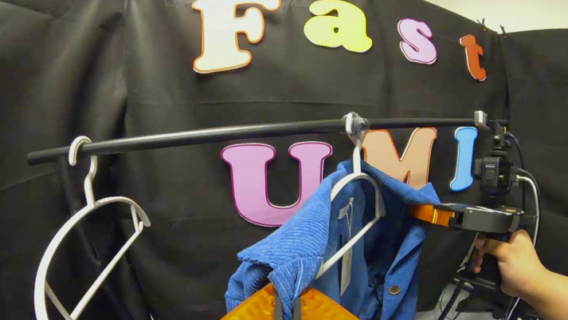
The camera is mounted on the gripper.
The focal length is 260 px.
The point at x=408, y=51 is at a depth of 763 mm.
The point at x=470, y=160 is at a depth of 827 mm.
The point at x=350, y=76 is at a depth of 720 mm.
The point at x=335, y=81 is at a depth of 712 mm.
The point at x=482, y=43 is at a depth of 842 mm.
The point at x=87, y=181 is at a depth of 234 mm.
